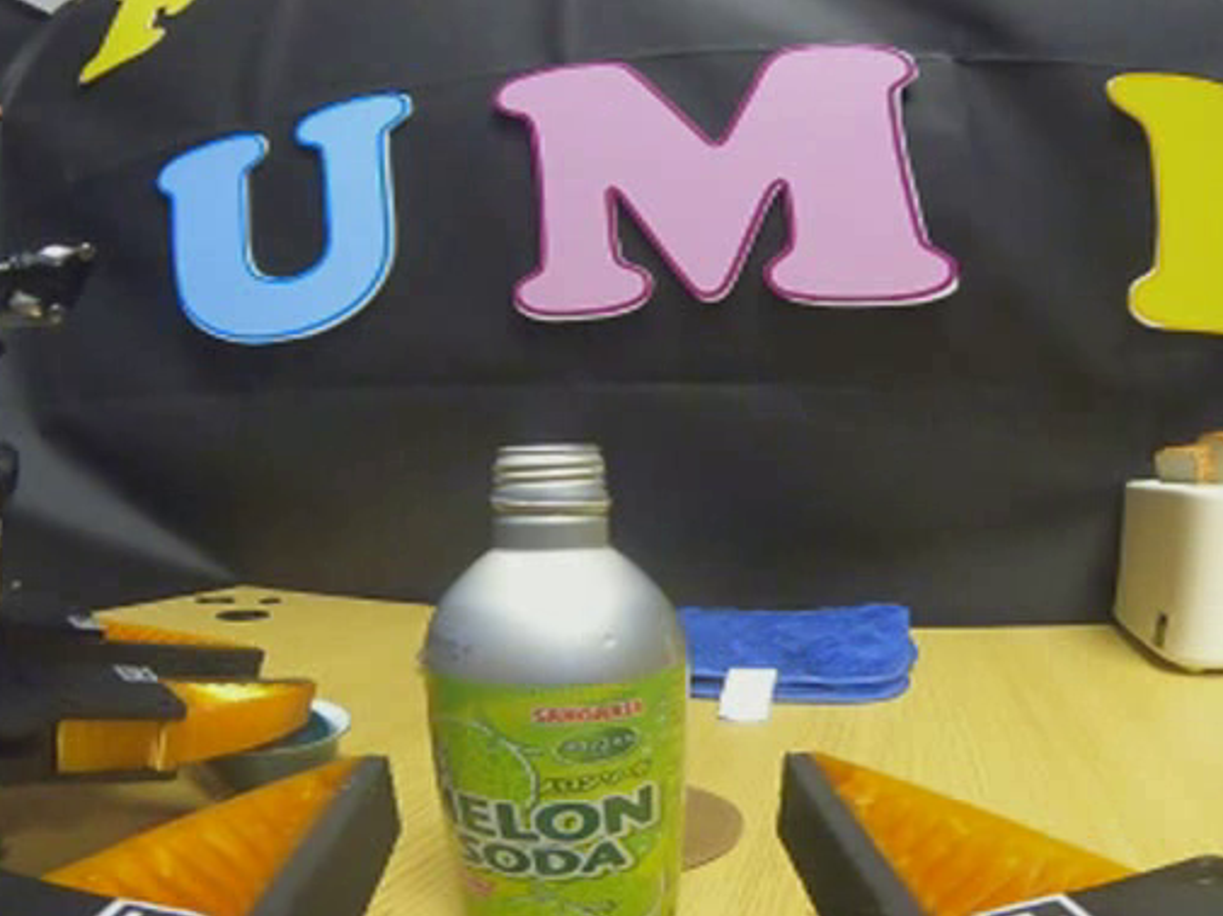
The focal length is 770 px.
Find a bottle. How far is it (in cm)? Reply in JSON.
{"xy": [555, 672], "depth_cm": 16.7}
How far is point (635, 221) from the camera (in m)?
0.605
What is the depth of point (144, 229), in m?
0.702
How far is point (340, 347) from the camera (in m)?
0.701
